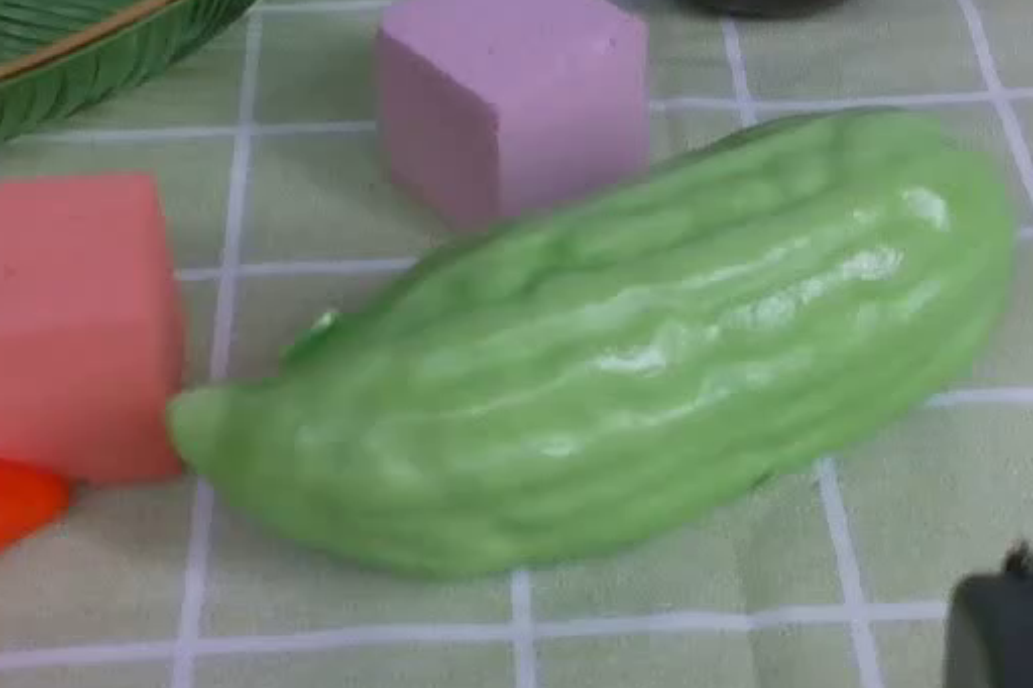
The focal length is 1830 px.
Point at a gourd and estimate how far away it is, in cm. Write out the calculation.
Pixel: (674, 335)
Endpoints: (242, 512), (1012, 210)
Span in the image = √((1012 − 242)² + (512 − 210)²) = 827 px
Actual span ≈ 12.3 cm
Distance = focal length × actual span ÷ span in the image = 1830 × 12.3 ÷ 827 = 27.2 cm
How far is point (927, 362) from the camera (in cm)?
27.4
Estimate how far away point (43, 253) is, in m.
0.277
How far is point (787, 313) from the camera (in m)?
0.256
